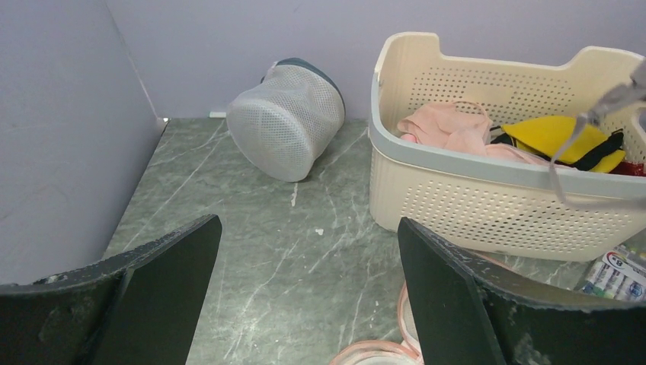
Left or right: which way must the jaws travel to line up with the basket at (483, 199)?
Right.
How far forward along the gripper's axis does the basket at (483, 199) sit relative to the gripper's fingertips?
~14.7 cm.
